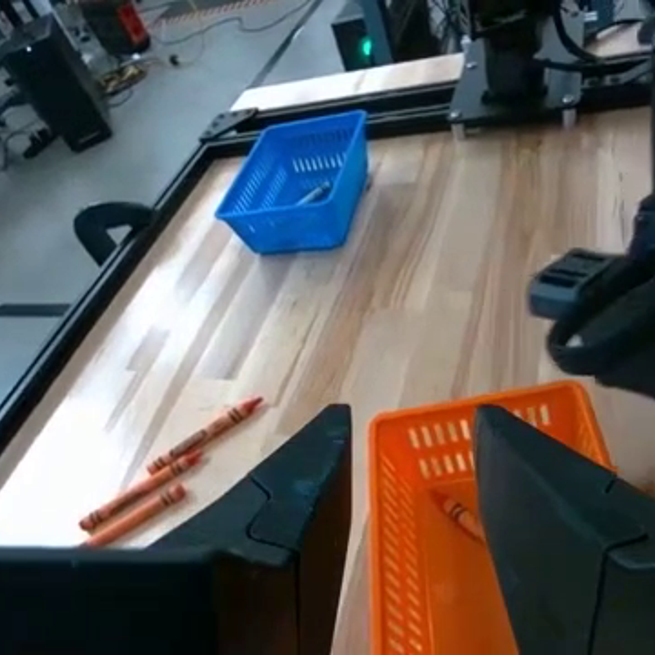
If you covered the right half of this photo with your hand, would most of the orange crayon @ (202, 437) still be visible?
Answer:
yes
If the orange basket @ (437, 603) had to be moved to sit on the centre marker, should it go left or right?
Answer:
left
